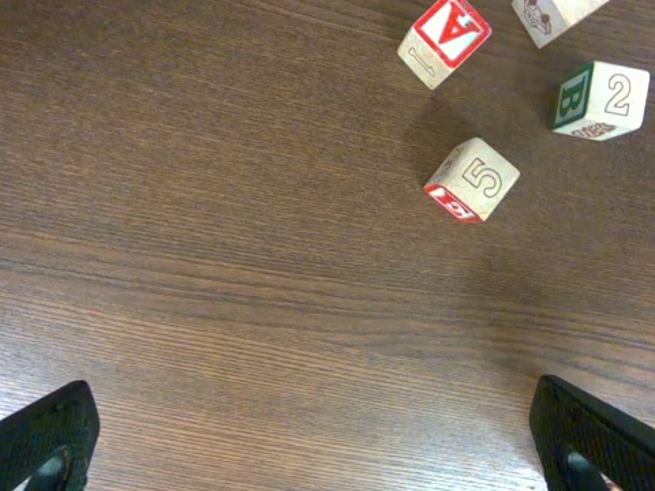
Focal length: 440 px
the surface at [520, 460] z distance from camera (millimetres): 256
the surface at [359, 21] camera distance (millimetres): 243
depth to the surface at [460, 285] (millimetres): 251
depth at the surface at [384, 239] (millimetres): 246
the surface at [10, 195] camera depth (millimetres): 227
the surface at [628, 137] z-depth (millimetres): 259
